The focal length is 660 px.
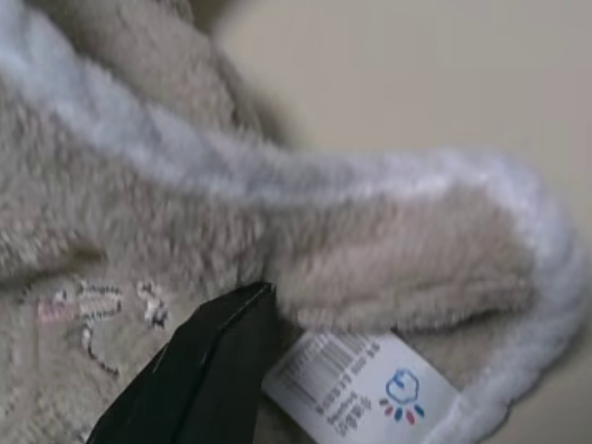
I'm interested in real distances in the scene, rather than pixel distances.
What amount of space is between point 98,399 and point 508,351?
0.263 ft

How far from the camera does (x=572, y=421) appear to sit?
12.2cm

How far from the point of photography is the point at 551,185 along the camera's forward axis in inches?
5.34

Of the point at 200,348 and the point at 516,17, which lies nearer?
the point at 200,348

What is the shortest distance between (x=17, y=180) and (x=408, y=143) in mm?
77

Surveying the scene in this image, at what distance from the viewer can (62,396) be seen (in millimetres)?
130

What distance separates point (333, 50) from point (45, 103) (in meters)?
0.06

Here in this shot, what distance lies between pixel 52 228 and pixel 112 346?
25mm

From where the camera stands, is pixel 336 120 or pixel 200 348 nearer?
pixel 200 348

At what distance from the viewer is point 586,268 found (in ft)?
0.42

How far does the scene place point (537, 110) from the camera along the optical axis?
141mm

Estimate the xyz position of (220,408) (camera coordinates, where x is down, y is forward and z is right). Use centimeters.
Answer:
(2.7, 9.7, -1.1)

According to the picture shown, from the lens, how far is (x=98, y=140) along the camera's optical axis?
0.12 m

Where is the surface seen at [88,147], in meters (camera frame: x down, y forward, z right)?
(-0.013, 0.123, -0.037)

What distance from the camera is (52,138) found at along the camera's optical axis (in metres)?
0.12

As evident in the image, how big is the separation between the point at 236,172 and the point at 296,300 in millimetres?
28

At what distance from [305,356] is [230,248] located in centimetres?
2.7

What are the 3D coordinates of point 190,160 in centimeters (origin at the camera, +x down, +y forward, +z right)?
(-1.1, 12.5, -1.9)

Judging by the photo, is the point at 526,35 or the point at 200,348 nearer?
the point at 200,348

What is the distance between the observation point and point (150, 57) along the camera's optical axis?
0.450 ft

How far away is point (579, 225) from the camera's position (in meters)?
0.13
